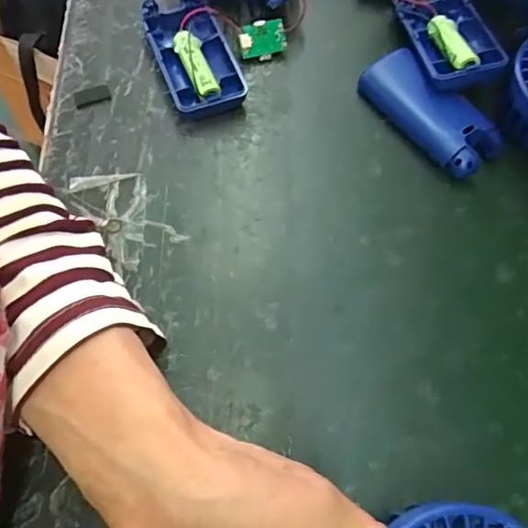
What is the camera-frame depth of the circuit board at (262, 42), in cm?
34.8
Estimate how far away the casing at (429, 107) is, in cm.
33.2
